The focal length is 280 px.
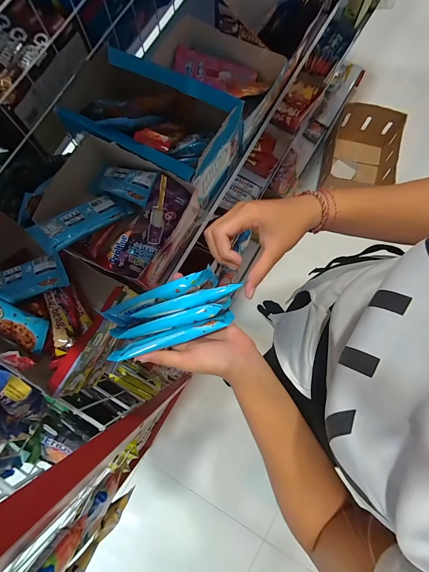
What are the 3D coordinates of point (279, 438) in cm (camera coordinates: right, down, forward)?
(6.6, 15.6, 28.1)

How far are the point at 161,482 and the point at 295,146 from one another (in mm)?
1633

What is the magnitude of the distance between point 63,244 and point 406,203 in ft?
1.363

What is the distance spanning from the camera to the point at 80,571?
291mm

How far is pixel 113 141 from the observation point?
38.8 centimetres

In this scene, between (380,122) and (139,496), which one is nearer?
(139,496)

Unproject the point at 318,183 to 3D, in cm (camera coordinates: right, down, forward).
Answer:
(51.6, -51.0, 141.7)

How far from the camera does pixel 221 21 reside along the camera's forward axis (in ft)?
1.529

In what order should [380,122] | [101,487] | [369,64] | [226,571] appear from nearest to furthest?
[101,487], [226,571], [380,122], [369,64]

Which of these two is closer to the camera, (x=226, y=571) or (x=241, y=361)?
(x=241, y=361)

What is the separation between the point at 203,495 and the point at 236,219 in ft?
4.292

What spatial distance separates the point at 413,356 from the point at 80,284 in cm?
39.8

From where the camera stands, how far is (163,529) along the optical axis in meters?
1.139

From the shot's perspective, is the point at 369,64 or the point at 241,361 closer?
the point at 241,361

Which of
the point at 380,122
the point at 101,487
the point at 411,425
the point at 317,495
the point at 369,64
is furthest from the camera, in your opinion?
the point at 369,64

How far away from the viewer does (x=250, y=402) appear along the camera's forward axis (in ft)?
0.971

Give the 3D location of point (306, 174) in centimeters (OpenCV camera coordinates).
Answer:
(45.0, -54.5, 140.0)

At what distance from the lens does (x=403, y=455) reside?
0.173 metres

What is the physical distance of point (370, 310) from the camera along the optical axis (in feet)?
0.777

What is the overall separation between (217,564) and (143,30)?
172.7 centimetres

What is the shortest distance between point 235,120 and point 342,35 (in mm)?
917

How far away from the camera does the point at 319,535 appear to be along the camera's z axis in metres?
0.275

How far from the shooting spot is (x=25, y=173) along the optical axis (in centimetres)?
41.5
